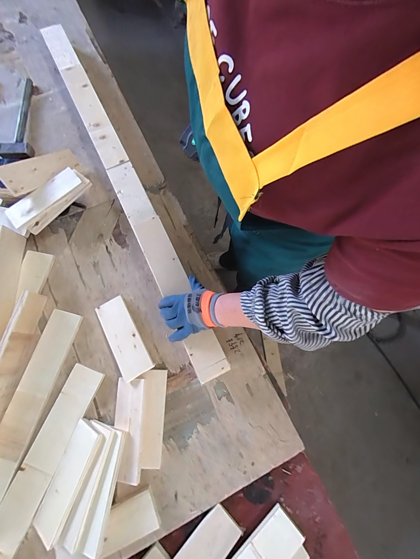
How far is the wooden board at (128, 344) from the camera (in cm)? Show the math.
Opposite edges: (105, 303), (140, 376)
Real size ≈ 19.6 cm
Apparent size = √((140 − 105)² + (376 − 303)²) = 81 px
Focal length ≈ 230 px
Depth = focal length × real size / apparent size = 230 × 19.6 / 81 = 55.7 cm
